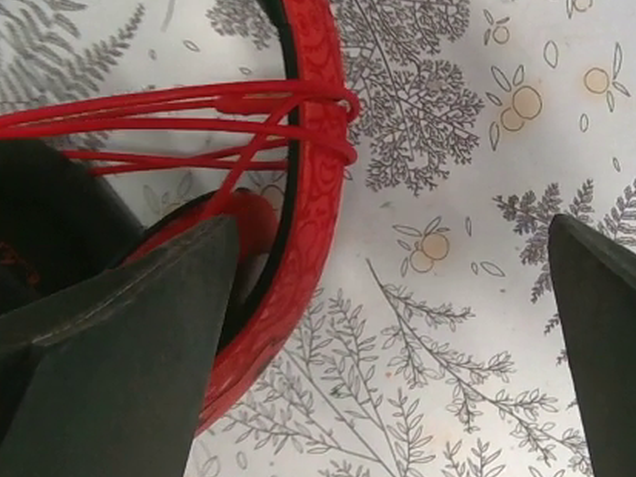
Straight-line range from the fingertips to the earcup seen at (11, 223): 4.7 inches.
